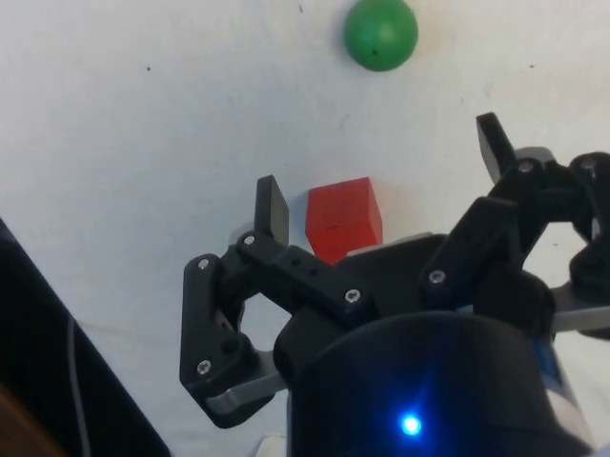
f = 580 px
the green ball at (379, 33) depth (from camera) (cm):
32.8
the red cube at (343, 219) depth (from camera) (cm):
41.7
point (218, 254) depth (from camera) (cm):
51.5
point (74, 16) depth (from camera) (cm):
37.7
point (119, 442) depth (from camera) (cm):
80.7
point (129, 348) depth (from camera) (cm):
62.2
